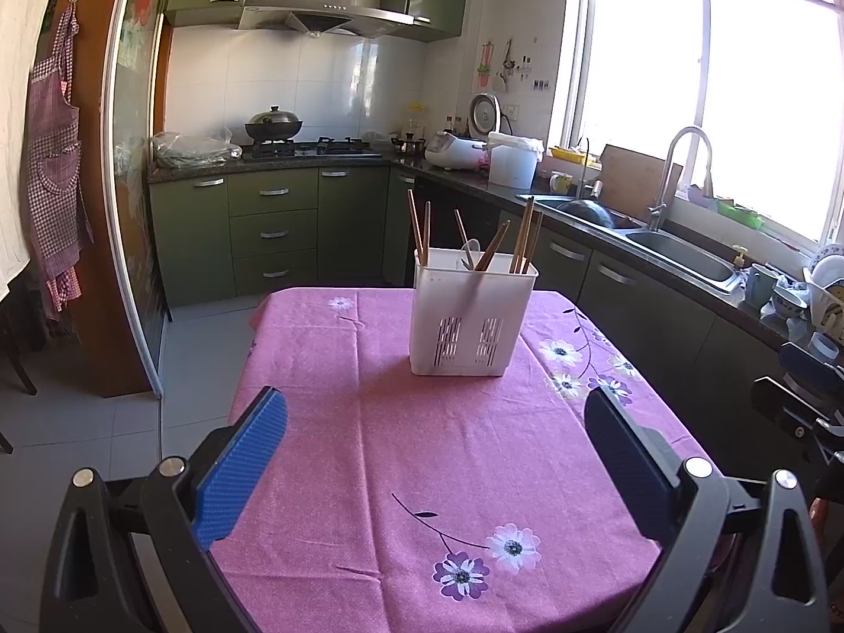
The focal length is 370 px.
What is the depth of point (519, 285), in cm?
41.9
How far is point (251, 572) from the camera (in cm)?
20.3
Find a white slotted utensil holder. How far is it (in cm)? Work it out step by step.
Location: (471, 317)
Endpoints: (412, 310), (523, 318)
Span in pixels = √((523 - 412)² + (318 - 310)²) = 111 px
Real span ≈ 13.7 cm
Depth = focal length × real span / span in pixels = 370 × 13.7 / 111 = 45.7 cm
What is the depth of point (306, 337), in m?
0.52
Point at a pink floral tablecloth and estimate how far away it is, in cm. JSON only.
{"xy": [379, 436], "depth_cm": 37.2}
